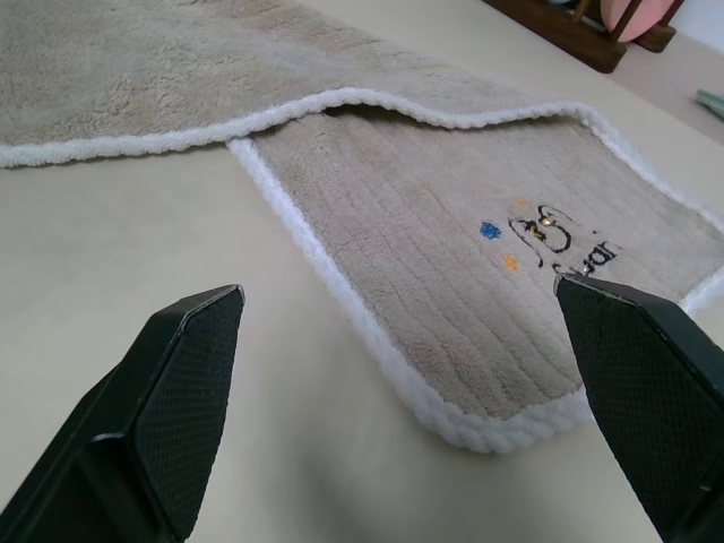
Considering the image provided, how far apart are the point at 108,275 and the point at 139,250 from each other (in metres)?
0.01

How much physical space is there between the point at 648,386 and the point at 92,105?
9.75 inches

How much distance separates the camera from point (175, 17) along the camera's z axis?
0.29 m

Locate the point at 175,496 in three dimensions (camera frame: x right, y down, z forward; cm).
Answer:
(-2.7, 3.3, 6.5)

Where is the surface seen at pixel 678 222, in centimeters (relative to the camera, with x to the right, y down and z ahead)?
(18.3, -2.8, 25.0)

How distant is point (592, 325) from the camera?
0.287 ft

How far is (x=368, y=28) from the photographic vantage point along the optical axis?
0.34 m

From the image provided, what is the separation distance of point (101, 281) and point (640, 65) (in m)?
0.49

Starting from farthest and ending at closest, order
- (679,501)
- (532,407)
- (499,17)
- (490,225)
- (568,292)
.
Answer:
1. (499,17)
2. (490,225)
3. (532,407)
4. (568,292)
5. (679,501)

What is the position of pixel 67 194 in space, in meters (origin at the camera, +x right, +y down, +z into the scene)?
(-0.120, -0.032, 0.183)

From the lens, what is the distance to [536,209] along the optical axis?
0.23m

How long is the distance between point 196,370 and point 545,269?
0.573 ft

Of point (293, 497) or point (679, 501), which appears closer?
point (679, 501)

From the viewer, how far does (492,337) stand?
0.17 meters

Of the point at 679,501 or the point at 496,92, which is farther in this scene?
the point at 496,92

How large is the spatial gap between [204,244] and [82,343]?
0.187 feet

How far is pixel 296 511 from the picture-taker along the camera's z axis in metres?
0.13

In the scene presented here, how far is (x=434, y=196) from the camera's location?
0.22 metres

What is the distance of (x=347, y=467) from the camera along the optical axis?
13.6 centimetres

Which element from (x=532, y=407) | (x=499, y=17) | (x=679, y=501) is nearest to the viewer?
(x=679, y=501)

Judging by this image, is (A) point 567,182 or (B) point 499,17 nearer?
(A) point 567,182

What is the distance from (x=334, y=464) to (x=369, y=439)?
0.54 inches

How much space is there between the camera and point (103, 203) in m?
0.18
